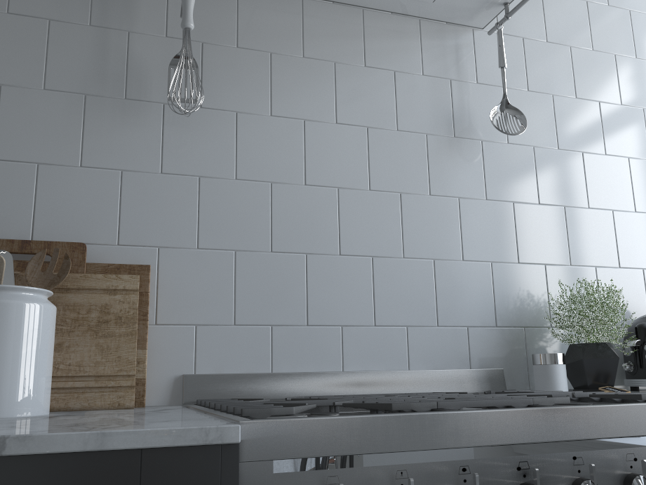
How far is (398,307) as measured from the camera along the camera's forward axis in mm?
1497

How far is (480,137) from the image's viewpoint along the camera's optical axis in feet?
5.51

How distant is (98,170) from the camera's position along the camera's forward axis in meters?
1.34

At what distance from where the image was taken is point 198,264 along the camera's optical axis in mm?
1365

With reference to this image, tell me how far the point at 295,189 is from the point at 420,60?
20.7 inches

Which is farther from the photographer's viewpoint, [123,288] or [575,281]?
[575,281]

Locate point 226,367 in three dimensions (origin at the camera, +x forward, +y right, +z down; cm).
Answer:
(134, -21, 27)

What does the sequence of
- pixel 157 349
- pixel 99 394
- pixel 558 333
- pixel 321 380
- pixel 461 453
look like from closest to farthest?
pixel 461 453 < pixel 99 394 < pixel 157 349 < pixel 321 380 < pixel 558 333

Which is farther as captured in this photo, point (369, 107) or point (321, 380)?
point (369, 107)

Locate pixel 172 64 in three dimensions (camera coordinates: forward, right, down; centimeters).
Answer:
(137, -33, -39)

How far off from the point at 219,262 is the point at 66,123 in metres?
0.44

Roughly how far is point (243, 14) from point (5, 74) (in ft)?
1.84

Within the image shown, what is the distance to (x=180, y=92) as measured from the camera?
1.36 m

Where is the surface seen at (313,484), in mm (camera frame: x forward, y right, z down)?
(745, -11, 290)

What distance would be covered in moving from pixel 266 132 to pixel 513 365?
84 cm

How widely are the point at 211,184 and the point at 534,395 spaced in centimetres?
81

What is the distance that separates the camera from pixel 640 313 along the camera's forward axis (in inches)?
68.2

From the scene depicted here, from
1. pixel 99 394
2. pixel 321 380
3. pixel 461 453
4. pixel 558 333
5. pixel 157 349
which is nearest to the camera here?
pixel 461 453

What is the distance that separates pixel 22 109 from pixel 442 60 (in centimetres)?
105

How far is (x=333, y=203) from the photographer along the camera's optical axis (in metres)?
1.50

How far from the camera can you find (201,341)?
1332 millimetres

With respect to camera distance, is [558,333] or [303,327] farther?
[558,333]

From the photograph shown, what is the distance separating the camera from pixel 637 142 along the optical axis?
6.11 feet
